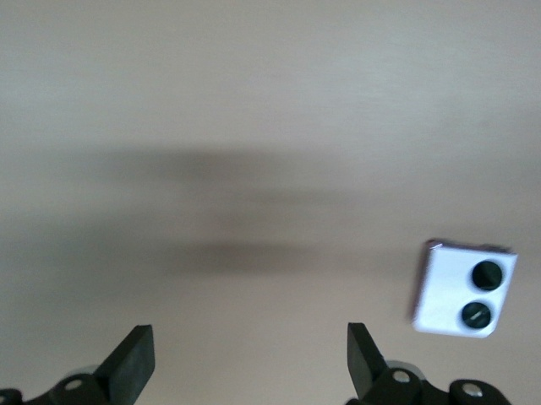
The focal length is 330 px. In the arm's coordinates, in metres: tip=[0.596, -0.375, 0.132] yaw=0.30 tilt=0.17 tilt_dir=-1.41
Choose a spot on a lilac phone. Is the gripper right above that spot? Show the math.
Lilac phone: at (465, 288)
Going straight down, the gripper lands at: (265, 235)
Offset right in the picture ≈ 0.184 m
Offset up in the picture ≈ -0.052 m
Picture right, in the arm's axes = (cos(yaw), sin(yaw)) = (cos(0.30), sin(0.30)) = (0.955, 0.296)
Picture up, in the arm's axes = (-sin(yaw), cos(yaw)) = (-0.296, 0.955)
Move = offset right × picture right + offset up × picture up = 0.184 × (0.955, 0.296) + (-0.052) × (-0.296, 0.955) = (0.191, 0.005) m
New position = tip + move = (0.596, -0.375) + (0.191, 0.005) = (0.787, -0.370) m
Distance to move = √(0.191² + 0.005²) = 0.191 m
Lined up (within 0.02 m)? 0.191 ≥ 0.02, so no
